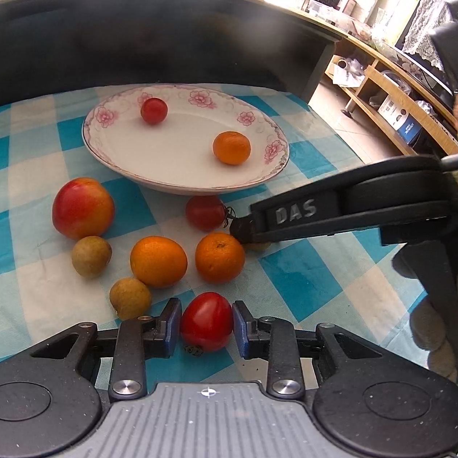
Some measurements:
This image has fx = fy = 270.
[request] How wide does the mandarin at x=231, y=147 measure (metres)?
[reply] 0.033 m.
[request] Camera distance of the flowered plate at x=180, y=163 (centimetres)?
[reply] 22.8 cm.
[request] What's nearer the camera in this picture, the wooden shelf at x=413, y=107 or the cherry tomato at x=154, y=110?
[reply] The cherry tomato.
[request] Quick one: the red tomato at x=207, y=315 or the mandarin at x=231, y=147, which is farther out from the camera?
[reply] The mandarin.
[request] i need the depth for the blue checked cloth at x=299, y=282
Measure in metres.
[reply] 0.199 m.
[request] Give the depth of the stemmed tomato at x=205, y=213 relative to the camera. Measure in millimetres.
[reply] 194 mm.
